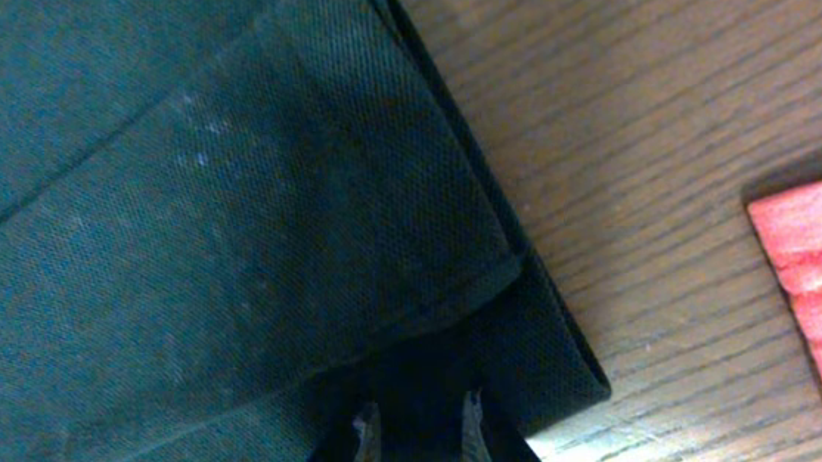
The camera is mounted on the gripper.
The camera is separated from the navy cloth near 247,261 by four inches.
In the gripper frame, the vertical correction needed to align with the navy cloth near 247,261 is one inch up.
Relative to my fingers, the navy cloth near 247,261 is on my left.
